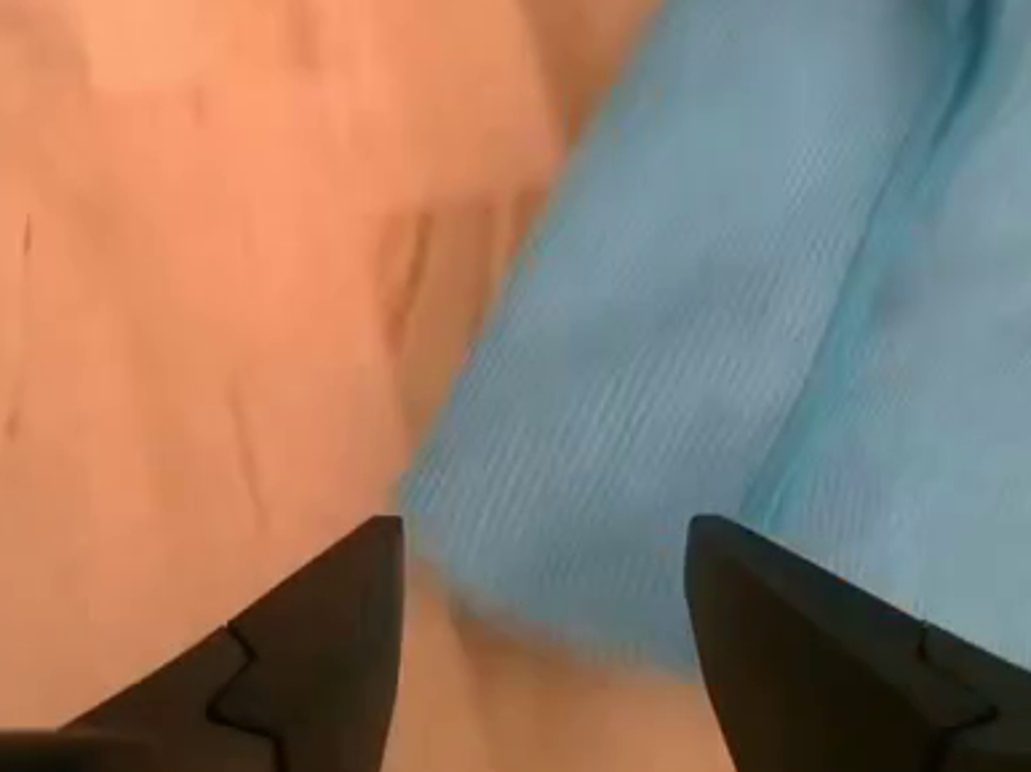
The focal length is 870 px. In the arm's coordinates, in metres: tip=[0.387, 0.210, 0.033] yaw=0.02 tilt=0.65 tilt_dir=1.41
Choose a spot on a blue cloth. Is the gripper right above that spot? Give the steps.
Blue cloth: pixel (920, 313)
Spot straight below the gripper: (508, 573)
Offset right in the image: about 0.095 m
Offset up in the image: about 0.059 m
Image right, in the arm's axes = (cos(yaw), sin(yaw)) = (cos(0.02), sin(0.02)) = (1.000, 0.020)
Image up, in the arm's axes = (-sin(yaw), cos(yaw)) = (-0.020, 1.000)
Move = offset right * image right + offset up * image up = 0.095 * (1.000, 0.020) + 0.059 * (-0.020, 1.000) = (0.094, 0.061) m
Goal = tip + move = (0.387, 0.210) + (0.094, 0.061) = (0.481, 0.271) m
Distance to move = sqrt(0.094^2 + 0.061^2) = 0.112 m
Lined up (within 0.02 m)? 0.112 >= 0.02, so no
